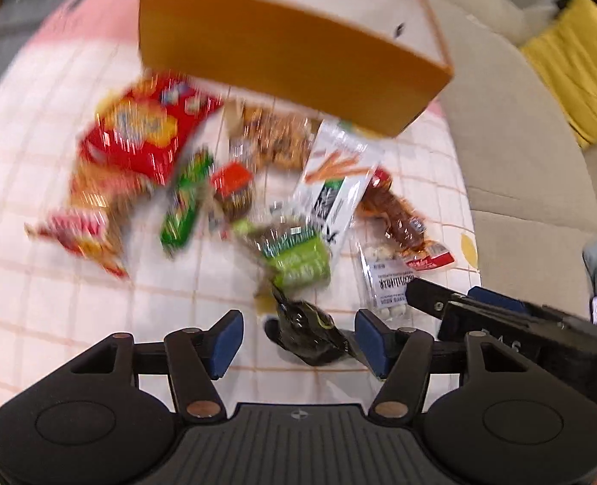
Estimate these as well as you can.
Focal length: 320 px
If I'm looking through this camera, how far away is point [505, 27], in metres? Tell me briefly.
=> Looks like 0.753 m.
Depth of point [500, 191] from the viewer, in metres? Tell me briefly.
=> Depth: 0.420 m.
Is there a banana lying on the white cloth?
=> No, there is no banana on the white cloth.
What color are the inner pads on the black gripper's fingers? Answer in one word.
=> Blue
Estimate the true distance between point [500, 191] and the white grid-pattern tablecloth located at [61, 297]. (Unit: metres) Tell me briefly.
=> That's roughly 0.556 m.
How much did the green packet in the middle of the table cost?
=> I can't tell from the photo how much the green packet cost.
depth check: the white grid-pattern tablecloth located at [61, 297] beyond point [516, 162]?
=> no
